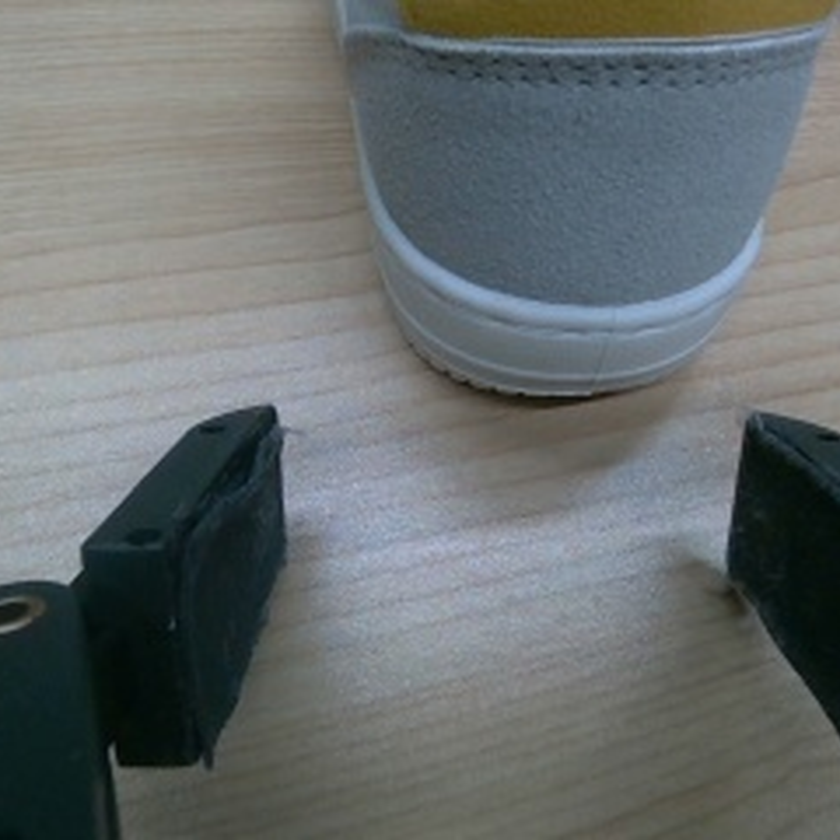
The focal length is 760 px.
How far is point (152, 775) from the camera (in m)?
0.09
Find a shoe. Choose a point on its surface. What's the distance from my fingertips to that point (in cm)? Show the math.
Where the fingertips would meet: pixel (506, 463), depth ~ 11.2 cm
Shoe: pixel (579, 124), depth ~ 8.1 cm
Forward = object depth - fingertip depth = 8.1 - 11.2 = -3.1 cm
Right of the fingertips ~ 0.5 cm
Down from the fingertips ~ -3.8 cm
Distance = sqrt(forward**2 + right**2 + down**2) = sqrt((-3.1)**2 + 0.5**2 + (-3.8)**2) = 4.9 cm
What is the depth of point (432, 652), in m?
0.10
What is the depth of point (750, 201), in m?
0.10
